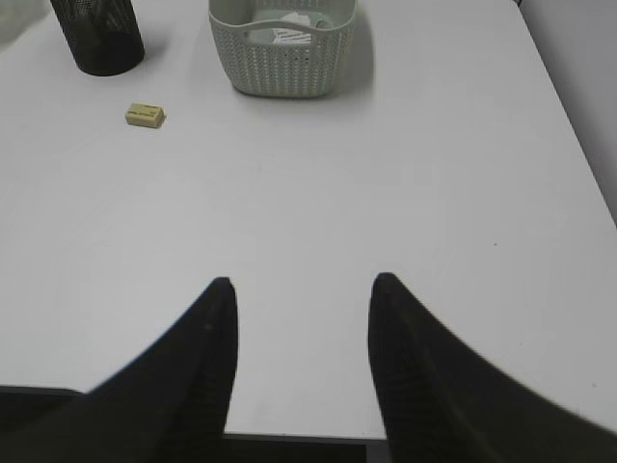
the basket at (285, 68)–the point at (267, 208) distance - 6.0 in
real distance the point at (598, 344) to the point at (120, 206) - 16.1 in
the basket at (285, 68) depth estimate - 19.0 in
